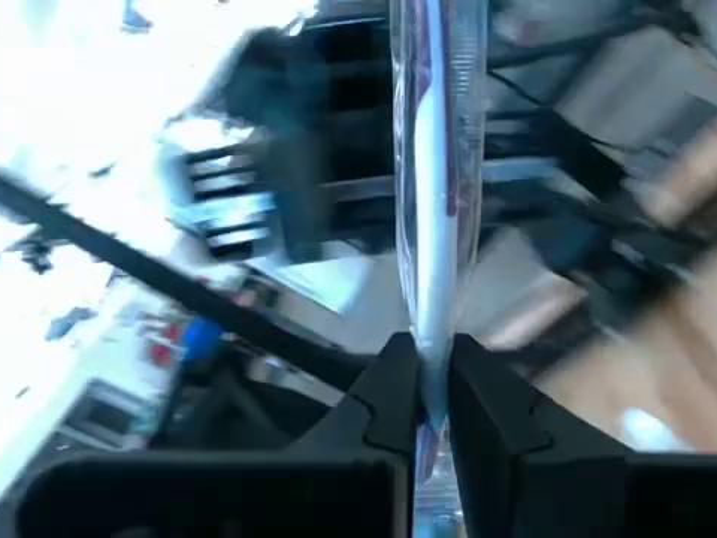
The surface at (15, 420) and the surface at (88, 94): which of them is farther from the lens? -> surface at (15, 420)
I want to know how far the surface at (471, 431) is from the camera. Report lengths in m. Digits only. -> 0.08
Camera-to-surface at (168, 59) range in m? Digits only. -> 3.75
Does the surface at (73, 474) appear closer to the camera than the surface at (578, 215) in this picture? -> yes
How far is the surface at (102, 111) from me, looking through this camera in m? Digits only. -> 3.67
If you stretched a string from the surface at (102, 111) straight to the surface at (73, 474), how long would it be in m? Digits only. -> 4.26
